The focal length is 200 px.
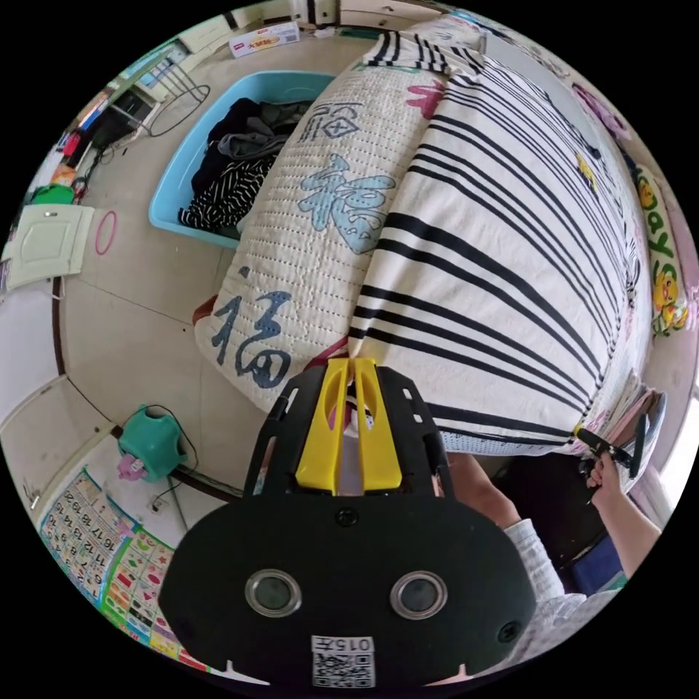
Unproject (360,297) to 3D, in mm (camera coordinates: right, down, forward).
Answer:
(6, -52, 173)

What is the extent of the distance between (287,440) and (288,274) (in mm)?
145

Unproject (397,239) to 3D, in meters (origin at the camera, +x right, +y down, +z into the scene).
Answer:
(0.039, -0.101, 0.158)

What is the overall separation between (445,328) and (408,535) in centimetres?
17.4

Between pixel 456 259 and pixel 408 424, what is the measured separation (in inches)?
6.41

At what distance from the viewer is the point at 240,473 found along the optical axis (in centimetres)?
104.5

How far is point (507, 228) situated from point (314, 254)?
8.13 inches

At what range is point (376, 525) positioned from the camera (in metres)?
0.043

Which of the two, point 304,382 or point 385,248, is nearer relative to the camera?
point 304,382

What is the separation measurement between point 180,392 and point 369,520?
1214mm

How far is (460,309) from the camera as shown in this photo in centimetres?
17.7

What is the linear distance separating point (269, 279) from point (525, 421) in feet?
1.253

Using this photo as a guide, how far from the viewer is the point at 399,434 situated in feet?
0.251

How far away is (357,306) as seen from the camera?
174mm

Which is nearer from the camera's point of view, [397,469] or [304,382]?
[397,469]

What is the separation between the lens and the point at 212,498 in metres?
0.996

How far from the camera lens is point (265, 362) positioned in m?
0.189

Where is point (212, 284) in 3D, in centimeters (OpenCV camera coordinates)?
(-57.1, -29.3, 67.8)

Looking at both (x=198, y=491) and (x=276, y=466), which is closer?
(x=276, y=466)

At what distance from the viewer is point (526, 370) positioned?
205 millimetres

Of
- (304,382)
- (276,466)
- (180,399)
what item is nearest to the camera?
(276,466)

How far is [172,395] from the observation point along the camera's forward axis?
0.833 m

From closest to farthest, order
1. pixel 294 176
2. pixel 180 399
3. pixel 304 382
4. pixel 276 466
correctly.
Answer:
pixel 276 466
pixel 304 382
pixel 294 176
pixel 180 399
